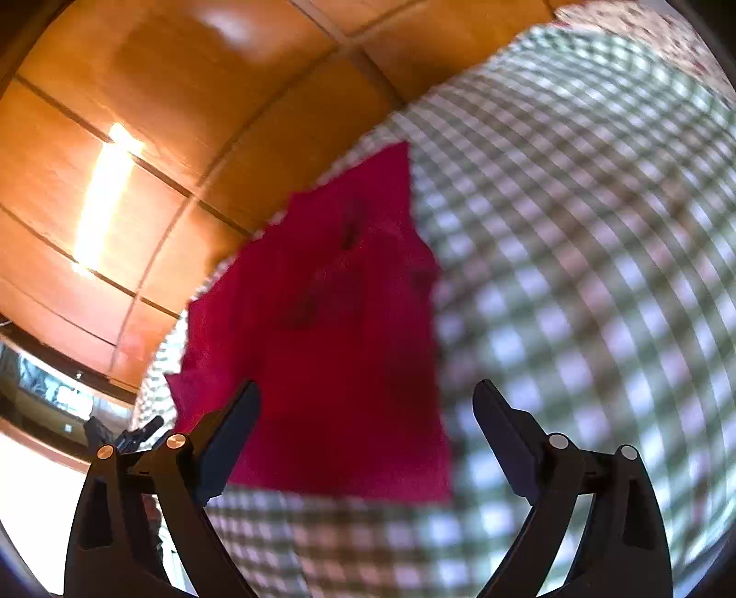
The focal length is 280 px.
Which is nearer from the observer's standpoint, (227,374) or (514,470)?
(514,470)

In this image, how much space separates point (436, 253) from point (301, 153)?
1.248ft

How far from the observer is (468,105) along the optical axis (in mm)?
248

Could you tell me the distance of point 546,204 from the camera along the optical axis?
6.15 inches

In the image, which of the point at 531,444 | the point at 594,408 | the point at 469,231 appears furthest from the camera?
the point at 469,231

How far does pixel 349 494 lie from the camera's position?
0.491ft

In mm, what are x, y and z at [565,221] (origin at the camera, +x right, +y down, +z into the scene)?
(124, -54, 141)

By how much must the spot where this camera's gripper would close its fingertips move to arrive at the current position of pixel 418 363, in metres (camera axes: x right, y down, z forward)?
(0.029, -0.004, 0.037)

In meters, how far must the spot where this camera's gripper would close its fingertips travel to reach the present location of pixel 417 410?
0.04

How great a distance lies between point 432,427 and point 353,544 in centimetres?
9.4

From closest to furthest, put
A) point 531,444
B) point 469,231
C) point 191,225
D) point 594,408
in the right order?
point 531,444, point 594,408, point 469,231, point 191,225

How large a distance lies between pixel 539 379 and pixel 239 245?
24.35 inches

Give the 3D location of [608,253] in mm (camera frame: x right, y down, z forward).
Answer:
(135, -31, 114)

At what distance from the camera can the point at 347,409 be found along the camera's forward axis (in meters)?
0.17

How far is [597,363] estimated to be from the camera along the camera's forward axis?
0.10 meters

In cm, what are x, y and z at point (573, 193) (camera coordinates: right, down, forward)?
(14.0, -7.8, 14.4)

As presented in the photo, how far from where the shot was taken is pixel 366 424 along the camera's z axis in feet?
0.53

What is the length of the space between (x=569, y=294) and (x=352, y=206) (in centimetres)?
22.5

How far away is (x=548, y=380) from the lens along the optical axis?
4.49 inches

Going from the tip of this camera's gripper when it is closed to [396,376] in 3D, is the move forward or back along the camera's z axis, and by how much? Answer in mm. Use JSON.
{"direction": "forward", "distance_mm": 38}

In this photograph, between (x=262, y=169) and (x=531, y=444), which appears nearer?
(x=531, y=444)

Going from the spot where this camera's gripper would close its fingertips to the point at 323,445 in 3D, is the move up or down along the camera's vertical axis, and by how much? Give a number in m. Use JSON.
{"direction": "down", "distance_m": 0.055}

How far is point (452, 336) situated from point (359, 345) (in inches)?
2.52

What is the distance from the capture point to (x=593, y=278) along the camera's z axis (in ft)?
0.38

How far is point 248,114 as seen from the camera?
0.36 meters

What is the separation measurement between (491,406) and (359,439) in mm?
97
